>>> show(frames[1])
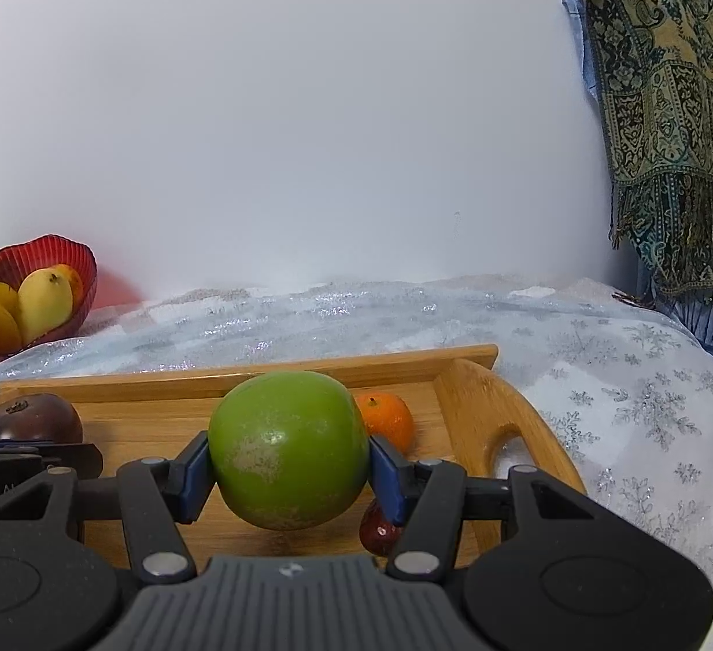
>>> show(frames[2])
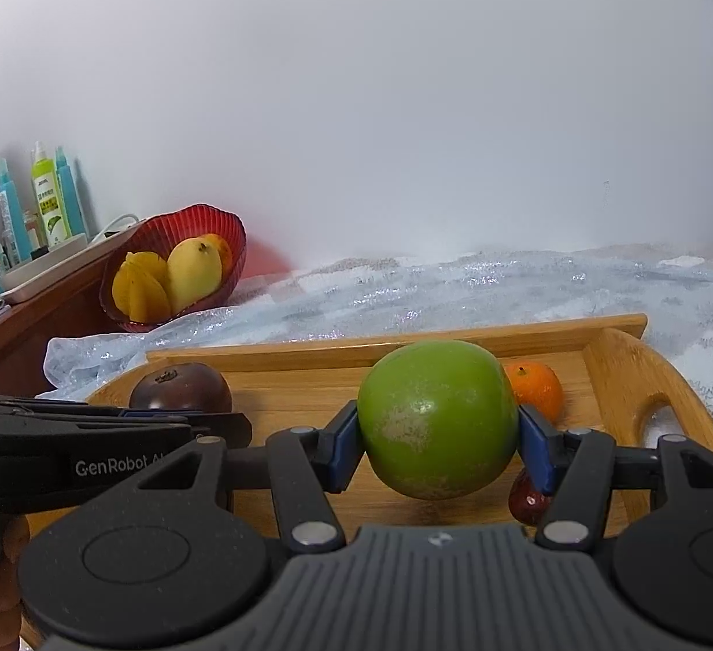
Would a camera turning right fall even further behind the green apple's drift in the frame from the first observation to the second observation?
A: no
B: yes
A
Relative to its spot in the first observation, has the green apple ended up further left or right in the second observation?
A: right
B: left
A
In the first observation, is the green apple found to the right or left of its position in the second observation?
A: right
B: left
B
